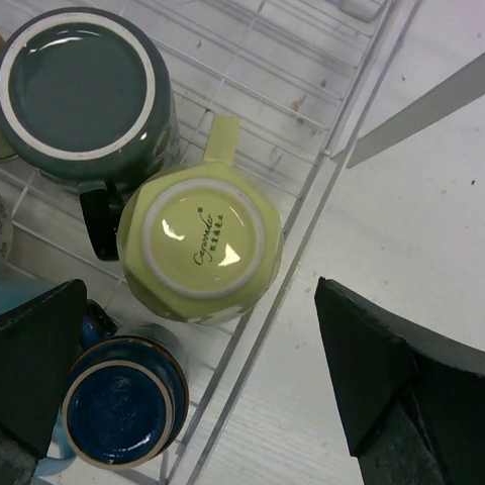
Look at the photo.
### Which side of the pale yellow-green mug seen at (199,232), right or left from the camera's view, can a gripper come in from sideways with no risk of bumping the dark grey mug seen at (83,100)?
Right.

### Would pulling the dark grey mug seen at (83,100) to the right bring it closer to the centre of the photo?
Yes.

